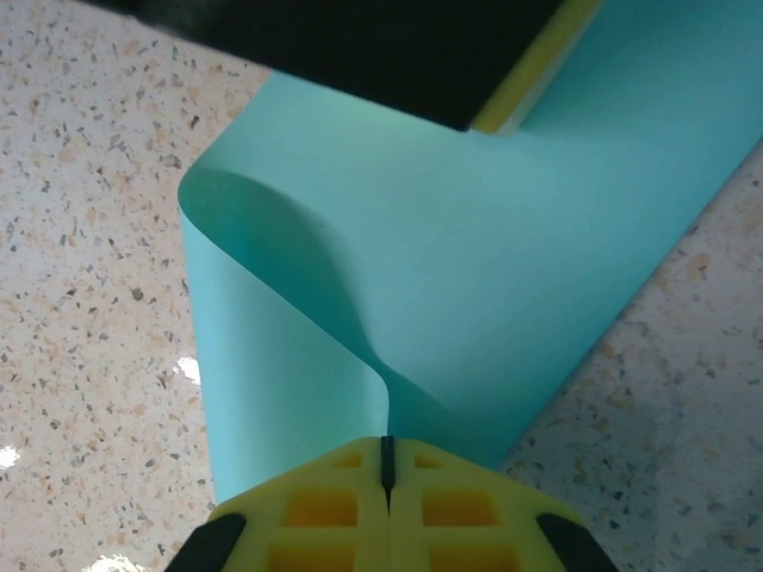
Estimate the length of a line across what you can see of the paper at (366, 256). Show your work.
Physical size ≈ 11.1 cm
Endpoints: (188, 278), (696, 216)
Size in pixels = √((696 - 188)² + (278 - 216)²) = 512 px
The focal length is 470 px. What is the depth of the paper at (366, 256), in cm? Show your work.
Distance = focal length · physical size / size in pixels = 470 · 11.1 / 512 = 10.2 cm
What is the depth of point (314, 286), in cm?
10.9
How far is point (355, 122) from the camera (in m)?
0.11
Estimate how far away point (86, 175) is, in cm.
13.1
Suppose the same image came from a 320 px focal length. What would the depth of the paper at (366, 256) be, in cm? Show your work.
Distance = focal length · physical size / size in pixels = 320 · 11.1 / 512 = 6.9 cm
